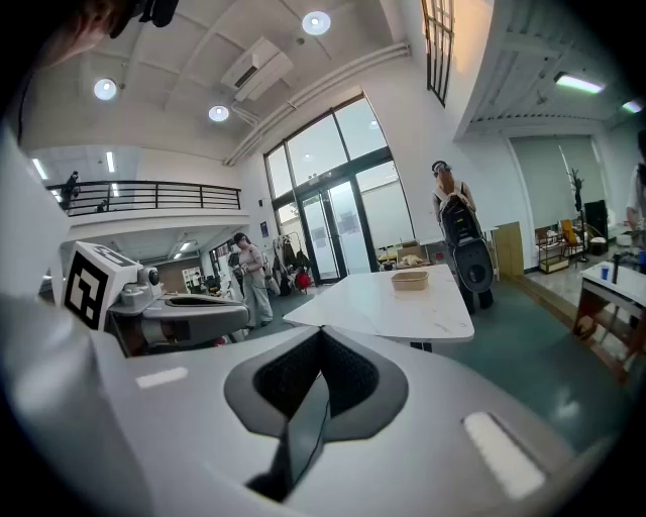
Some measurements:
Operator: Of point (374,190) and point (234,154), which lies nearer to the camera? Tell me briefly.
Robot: Looking at point (374,190) and point (234,154), the camera sits closer to point (374,190).
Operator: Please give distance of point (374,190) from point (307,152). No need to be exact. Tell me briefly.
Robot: The estimated distance from point (307,152) to point (374,190) is 2.2 metres.
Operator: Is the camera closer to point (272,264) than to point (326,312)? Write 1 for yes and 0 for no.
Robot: 0
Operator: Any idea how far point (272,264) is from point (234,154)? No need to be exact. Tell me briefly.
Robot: The distance of point (272,264) from point (234,154) is about 4.0 metres.
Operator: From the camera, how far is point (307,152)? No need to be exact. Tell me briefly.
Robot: Looking through the camera, point (307,152) is about 3.8 metres away.
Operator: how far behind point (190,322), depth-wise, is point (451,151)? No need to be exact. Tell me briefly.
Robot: The depth of point (451,151) exceeds that of point (190,322) by 1.9 metres.
